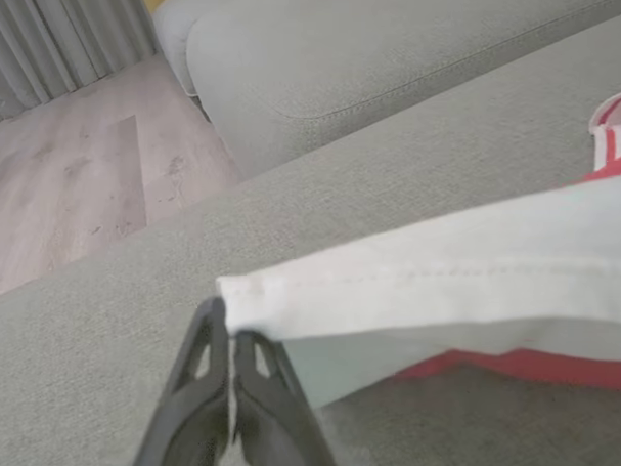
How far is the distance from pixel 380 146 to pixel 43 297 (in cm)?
25.1

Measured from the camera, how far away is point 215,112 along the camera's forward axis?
1.086 meters

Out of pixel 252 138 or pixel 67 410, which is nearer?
pixel 67 410

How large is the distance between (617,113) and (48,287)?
350mm

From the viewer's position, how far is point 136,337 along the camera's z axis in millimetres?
240

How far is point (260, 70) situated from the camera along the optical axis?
29.44 inches

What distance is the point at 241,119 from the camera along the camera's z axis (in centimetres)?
77.8

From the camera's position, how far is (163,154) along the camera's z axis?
162.7cm

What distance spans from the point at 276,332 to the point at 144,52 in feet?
11.871

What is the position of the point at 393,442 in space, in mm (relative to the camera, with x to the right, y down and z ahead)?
(26, 67, 160)

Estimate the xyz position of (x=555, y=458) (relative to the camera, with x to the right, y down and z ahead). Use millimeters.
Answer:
(68, 64, 147)

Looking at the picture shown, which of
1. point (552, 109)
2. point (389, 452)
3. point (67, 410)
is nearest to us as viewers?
point (389, 452)

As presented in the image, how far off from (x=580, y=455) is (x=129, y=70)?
347.7 cm

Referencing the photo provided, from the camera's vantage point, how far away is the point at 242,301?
0.306 ft

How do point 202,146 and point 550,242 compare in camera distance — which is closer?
point 550,242

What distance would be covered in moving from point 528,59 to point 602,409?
32.1 centimetres

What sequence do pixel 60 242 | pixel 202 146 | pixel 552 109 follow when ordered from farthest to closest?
pixel 202 146 > pixel 60 242 > pixel 552 109

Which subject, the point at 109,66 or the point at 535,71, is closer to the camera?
the point at 535,71

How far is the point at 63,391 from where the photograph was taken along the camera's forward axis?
22.1cm

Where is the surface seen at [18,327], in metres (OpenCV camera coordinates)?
(-0.187, 0.060, 0.294)

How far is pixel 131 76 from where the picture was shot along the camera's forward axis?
9.769ft

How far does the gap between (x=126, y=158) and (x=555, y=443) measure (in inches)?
68.45

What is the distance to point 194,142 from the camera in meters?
1.620
